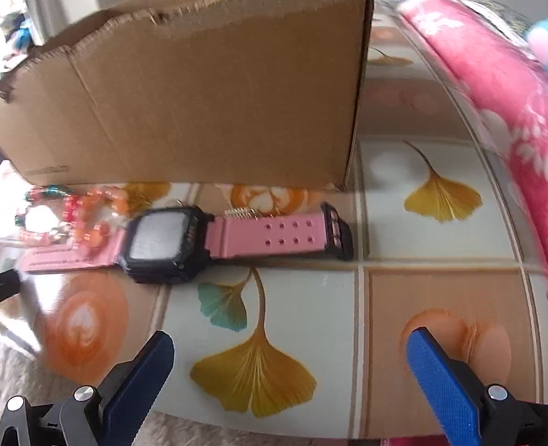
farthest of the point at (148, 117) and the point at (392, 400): point at (148, 117)
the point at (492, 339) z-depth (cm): 9.9
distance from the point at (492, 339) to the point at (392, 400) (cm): 5.9
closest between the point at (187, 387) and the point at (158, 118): point at (187, 387)
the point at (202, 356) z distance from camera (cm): 11.6
